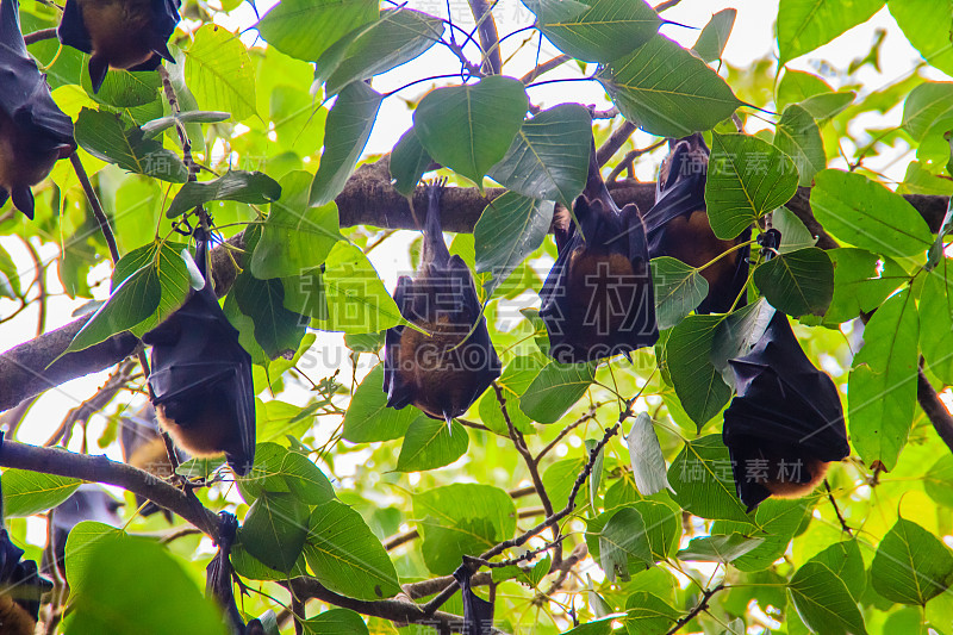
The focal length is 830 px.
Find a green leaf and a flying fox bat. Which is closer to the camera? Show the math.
Green leaf: at (885, 381), depth ≈ 77.6 cm
Flying fox bat: at (448, 329), depth ≈ 96.4 cm
Comparison: 77.6 < 96.4
Closer to the camera: green leaf
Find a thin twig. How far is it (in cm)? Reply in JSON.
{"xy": [95, 206], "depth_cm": 88.6}
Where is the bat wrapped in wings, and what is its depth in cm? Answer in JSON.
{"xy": [204, 379], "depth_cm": 89.6}
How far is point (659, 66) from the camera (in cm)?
74.0
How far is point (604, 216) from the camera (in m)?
0.901
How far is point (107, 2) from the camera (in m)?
0.797
